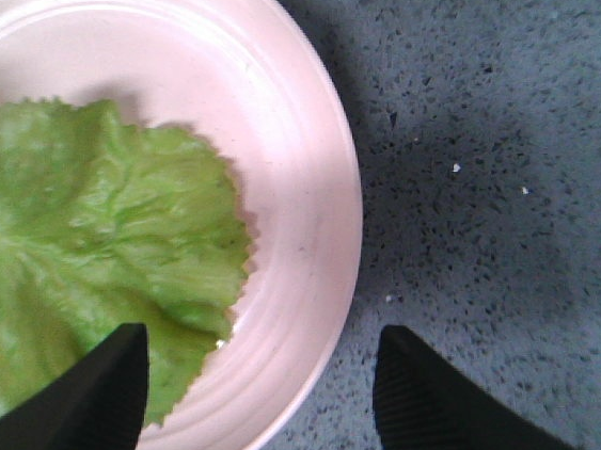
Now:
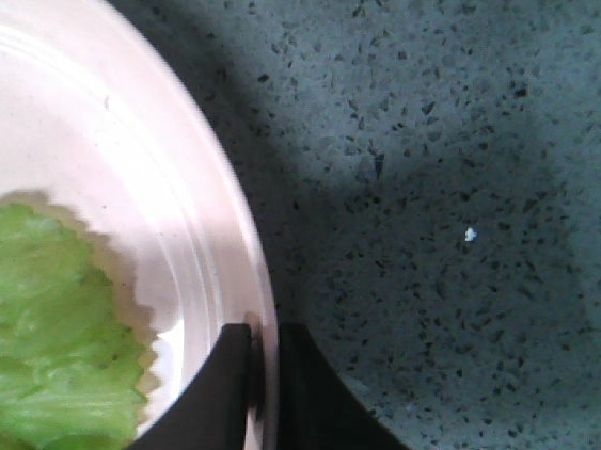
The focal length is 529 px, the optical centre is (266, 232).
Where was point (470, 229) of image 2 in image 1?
[456, 164]
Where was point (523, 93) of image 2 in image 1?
[490, 70]
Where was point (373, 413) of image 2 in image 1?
[389, 298]
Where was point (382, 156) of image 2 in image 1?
[395, 114]
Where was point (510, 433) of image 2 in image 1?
[487, 311]
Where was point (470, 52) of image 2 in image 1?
[454, 44]
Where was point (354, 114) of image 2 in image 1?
[376, 85]
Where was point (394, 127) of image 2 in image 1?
[403, 94]
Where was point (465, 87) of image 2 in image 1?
[451, 67]
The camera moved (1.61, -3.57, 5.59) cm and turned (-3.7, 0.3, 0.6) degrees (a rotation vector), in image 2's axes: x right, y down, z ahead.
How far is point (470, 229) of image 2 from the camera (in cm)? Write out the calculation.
In image 1: (456, 164)
Lens distortion: small
With the camera's turn undone = (456, 164) rotated by (3.7, -0.3, -0.6) degrees = (454, 127)
Disparity in y = 127 - 229 = -102 px
Pixels from centre = 127 - 232 = -105 px
Depth = (focal length · move down - pixels from centre · move ahead) / disparity = (529 · (-3.57) - (-105) · 5.59) / (-102) = (-1888.53 - (-586.95)) / (-102) = -1301.58 / (-102) = 12.8 cm
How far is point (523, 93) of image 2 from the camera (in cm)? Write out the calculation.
In image 1: (490, 70)
Lens distortion: small
With the camera's turn undone = (490, 70) rotated by (3.7, -0.3, -0.6) degrees = (490, 30)
Disparity in y = 30 - 93 = -63 px
Pixels from centre = 30 - 232 = -202 px
Depth = (focal length · move down - pixels from centre · move ahead) / disparity = (529 · (-3.57) - (-202) · 5.59) / (-63) = (-1888.53 - (-1129.18)) / (-63) = -759.35 / (-63) = 12.1 cm
